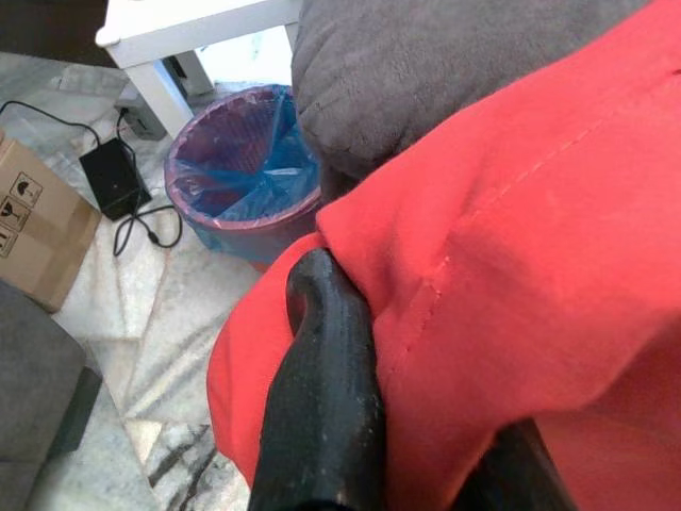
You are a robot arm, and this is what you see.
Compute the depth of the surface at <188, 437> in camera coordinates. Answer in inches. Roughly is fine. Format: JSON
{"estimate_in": 27}
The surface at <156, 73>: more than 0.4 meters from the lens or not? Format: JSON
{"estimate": true}
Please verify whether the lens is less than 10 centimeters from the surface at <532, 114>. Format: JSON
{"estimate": true}
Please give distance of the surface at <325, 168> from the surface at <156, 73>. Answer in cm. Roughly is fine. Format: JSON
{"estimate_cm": 58}
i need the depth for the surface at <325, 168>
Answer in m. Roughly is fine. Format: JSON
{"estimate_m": 0.28}
